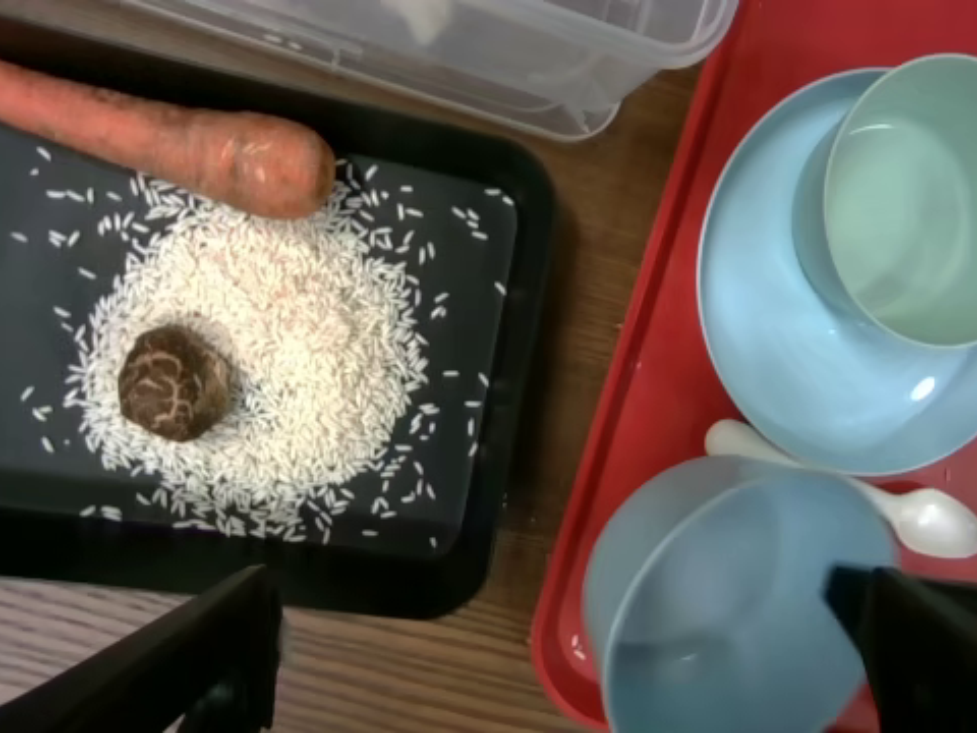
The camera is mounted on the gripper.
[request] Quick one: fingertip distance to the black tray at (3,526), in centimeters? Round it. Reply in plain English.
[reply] Measured at the fingertips, my distance to the black tray at (3,526) is 27 centimeters.
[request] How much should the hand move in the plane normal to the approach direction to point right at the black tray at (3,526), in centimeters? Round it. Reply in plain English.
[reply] To line the gripper up with the black tray at (3,526) in its own frame, it should move 22 centimeters to the left and 9 centimeters down.
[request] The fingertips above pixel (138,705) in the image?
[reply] Yes.
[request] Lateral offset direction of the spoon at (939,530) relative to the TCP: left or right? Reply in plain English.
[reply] The lateral correction needed for the spoon at (939,530) is to the right.
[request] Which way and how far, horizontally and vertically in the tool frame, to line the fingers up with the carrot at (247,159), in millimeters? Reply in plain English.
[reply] The alignment correction needed for the carrot at (247,159) in the gripper's frame is 115 millimeters to the left and 37 millimeters up.
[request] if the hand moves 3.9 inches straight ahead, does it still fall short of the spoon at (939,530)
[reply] yes
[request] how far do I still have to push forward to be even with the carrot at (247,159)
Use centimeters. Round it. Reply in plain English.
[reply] The axial distance from the jaws to the carrot at (247,159) is 17 centimeters.
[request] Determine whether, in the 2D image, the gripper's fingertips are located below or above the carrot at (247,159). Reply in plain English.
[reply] The gripper's fingertips appear below the carrot at (247,159) in the 2D image.
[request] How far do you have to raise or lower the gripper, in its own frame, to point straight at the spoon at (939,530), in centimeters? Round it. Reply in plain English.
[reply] The gripper's vertical error to the spoon at (939,530), expressed in its own frame, is 14 centimeters down.
